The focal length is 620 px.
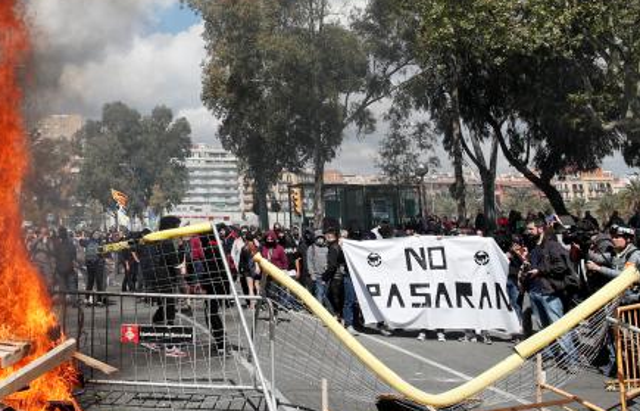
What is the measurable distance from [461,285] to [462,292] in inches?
5.2

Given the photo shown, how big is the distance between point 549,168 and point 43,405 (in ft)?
90.3

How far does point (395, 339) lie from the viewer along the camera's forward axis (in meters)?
11.0

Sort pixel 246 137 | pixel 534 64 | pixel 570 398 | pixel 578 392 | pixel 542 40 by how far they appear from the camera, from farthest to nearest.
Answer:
pixel 246 137
pixel 534 64
pixel 542 40
pixel 578 392
pixel 570 398

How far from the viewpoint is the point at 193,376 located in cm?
679

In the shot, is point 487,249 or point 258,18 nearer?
point 487,249

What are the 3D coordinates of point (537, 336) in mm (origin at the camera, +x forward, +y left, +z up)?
(5106, -1712, -1053)

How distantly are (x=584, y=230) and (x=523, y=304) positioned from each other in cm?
237

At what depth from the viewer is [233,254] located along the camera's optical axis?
44.1 feet

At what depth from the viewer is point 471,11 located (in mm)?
20161

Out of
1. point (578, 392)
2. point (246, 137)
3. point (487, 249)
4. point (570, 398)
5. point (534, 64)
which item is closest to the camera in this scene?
point (570, 398)

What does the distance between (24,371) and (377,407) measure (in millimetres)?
3399

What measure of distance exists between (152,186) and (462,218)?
53002 mm

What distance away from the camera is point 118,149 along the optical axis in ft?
216

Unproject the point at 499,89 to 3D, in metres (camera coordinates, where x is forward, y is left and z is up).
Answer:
(26.37, -7.15, 4.67)

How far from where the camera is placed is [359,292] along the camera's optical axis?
11388 millimetres

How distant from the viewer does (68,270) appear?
13.1 metres

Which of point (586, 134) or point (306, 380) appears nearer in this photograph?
point (306, 380)

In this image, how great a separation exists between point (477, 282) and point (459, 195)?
58.2ft

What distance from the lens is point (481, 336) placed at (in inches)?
441

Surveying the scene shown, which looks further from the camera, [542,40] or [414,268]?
[542,40]

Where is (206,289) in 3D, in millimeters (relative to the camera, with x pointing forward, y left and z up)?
(7041, 1332, -980)

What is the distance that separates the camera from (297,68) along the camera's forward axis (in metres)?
27.2
